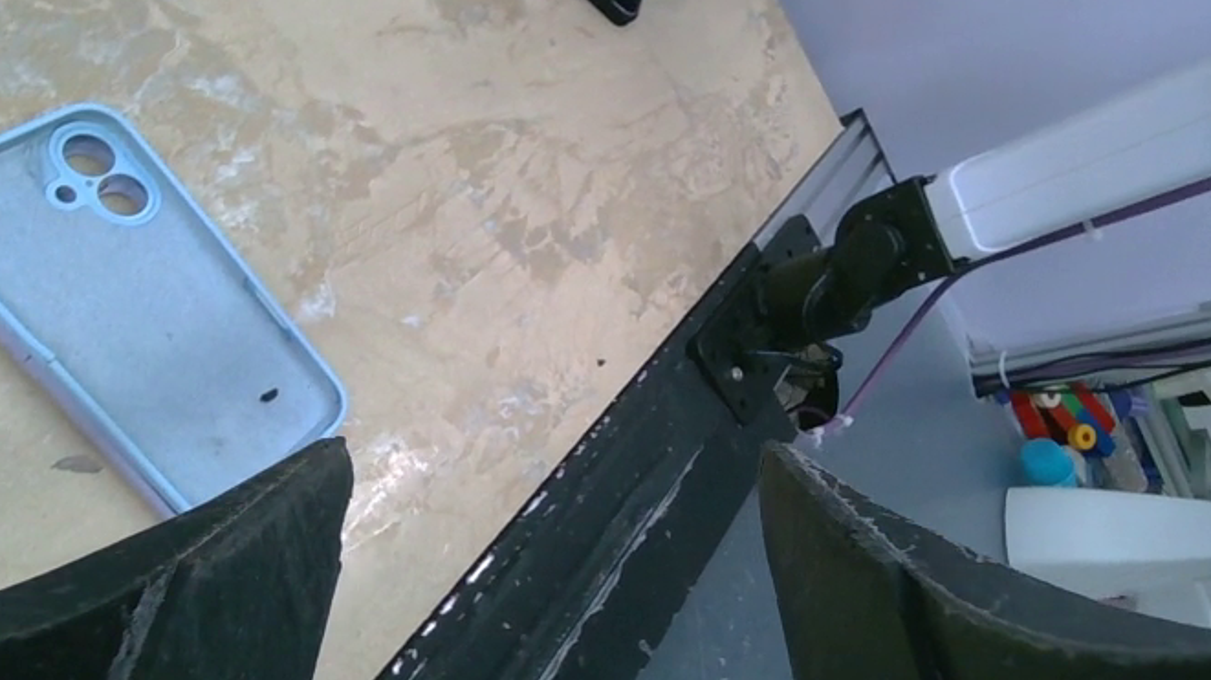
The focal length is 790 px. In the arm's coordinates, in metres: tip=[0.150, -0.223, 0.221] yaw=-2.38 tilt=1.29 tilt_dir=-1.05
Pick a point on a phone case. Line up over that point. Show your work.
Phone case: pixel (57, 226)
Spot straight below the gripper: (206, 533)
Error right in the picture ≈ -0.072 m
Error up in the picture ≈ 0.097 m
Picture right, in the arm's axes = (cos(yaw), sin(yaw)) = (cos(-2.38), sin(-2.38)) = (-0.724, -0.690)
Picture up, in the arm's axes = (-sin(yaw), cos(yaw)) = (0.690, -0.724)
Move = error right * picture right + error up * picture up = -0.072 * (-0.724, -0.690) + 0.097 * (0.690, -0.724) = (0.119, -0.021) m
New position = tip + move = (0.150, -0.223) + (0.119, -0.021) = (0.269, -0.244) m
Length of the move = sqrt(0.119^2 + (-0.021)^2) = 0.121 m
Already lined up (within 0.02 m)? 0.121 >= 0.02, so no
